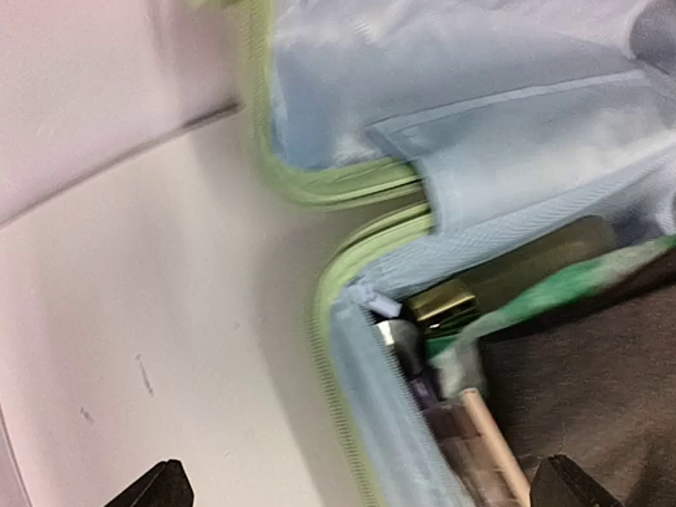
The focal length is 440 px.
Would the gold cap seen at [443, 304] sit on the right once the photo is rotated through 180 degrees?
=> No
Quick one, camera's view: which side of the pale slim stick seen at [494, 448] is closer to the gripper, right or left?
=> Left
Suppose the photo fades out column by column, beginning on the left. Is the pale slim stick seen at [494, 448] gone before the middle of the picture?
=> No
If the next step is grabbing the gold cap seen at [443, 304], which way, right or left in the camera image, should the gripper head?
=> Right
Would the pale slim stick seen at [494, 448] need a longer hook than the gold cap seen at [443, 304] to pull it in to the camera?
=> No
